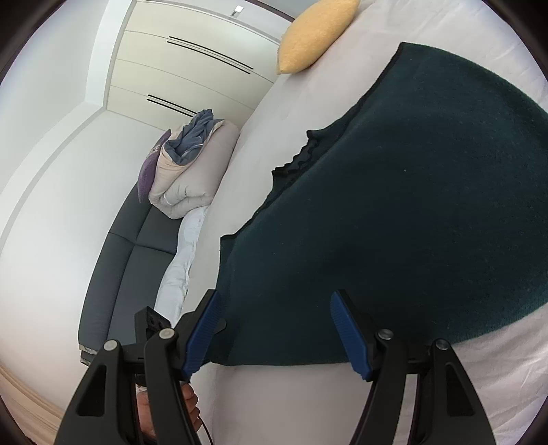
Let me know the depth of the surface at (126, 323). In m, please. Number only.
Answer: 1.01
Are the camera and the surface at (189, 115) separated by more than 5 meters? (Y/N)
Answer: N.
Does the surface at (317, 406) appear closer to the camera than the surface at (133, 293) in this picture? (Y/N)
Answer: Y.
How far back from the lens is the surface at (128, 204), in m? Number only.
Answer: 1.35
What's the distance from my viewpoint to the surface at (211, 90), in m? Number only.
Answer: 1.78
the depth at the surface at (161, 206), in m? Number only.
Answer: 1.38
